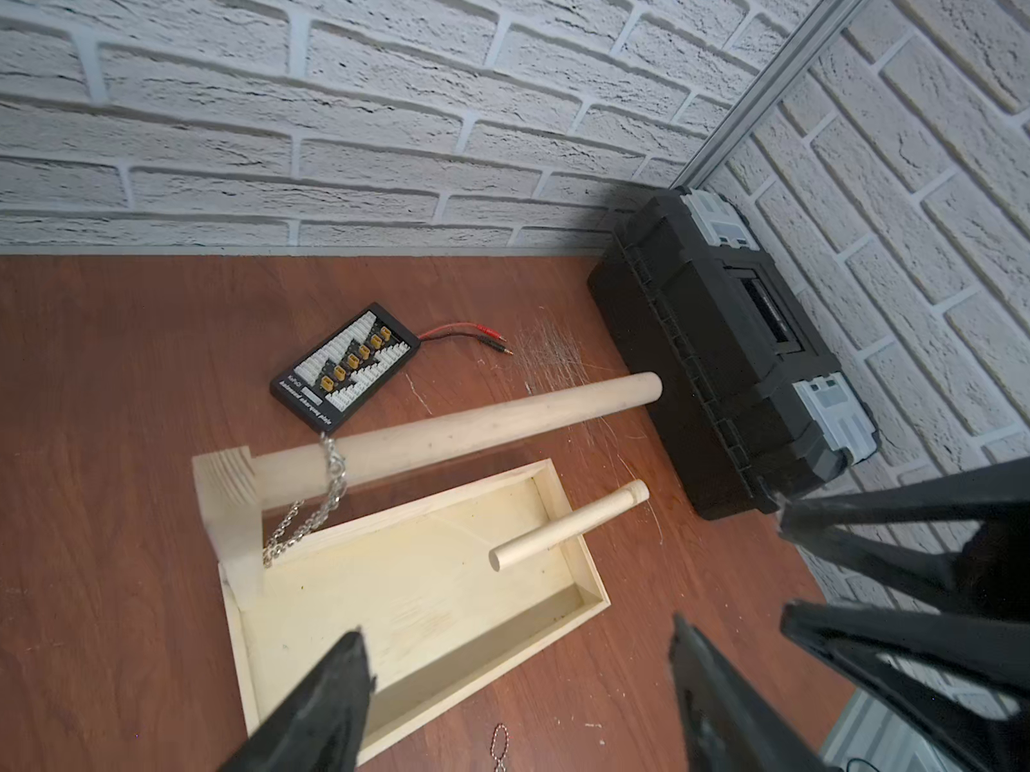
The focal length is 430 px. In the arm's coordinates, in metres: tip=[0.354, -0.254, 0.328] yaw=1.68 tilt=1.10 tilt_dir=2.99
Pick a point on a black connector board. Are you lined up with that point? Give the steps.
Black connector board: at (338, 374)
Going straight down, the gripper lands at: (340, 679)
Gap right in the image: about -0.055 m
Gap up in the image: about 0.237 m
Image right, in the arm's axes = (cos(yaw), sin(yaw)) = (cos(1.68), sin(1.68)) = (-0.109, 0.994)
Image up, in the arm's axes = (-sin(yaw), cos(yaw)) = (-0.994, -0.109)
Move = gap right * image right + gap up * image up = -0.055 * (-0.109, 0.994) + 0.237 * (-0.994, -0.109) = (-0.230, -0.081) m
Target = tip + move = (0.354, -0.254) + (-0.230, -0.081) = (0.124, -0.335) m
Length of the move = sqrt((-0.230)^2 + (-0.081)^2) = 0.244 m
Lined up (within 0.02 m)? 0.244 >= 0.02, so no
